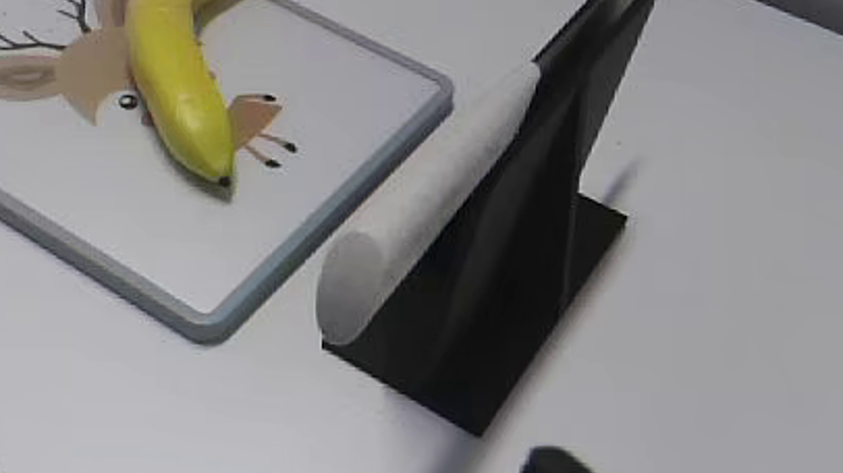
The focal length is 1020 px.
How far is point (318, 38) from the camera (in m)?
0.563
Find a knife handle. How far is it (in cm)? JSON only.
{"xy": [428, 204], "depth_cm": 28.8}
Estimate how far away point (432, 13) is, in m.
0.591
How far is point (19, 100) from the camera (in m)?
0.513
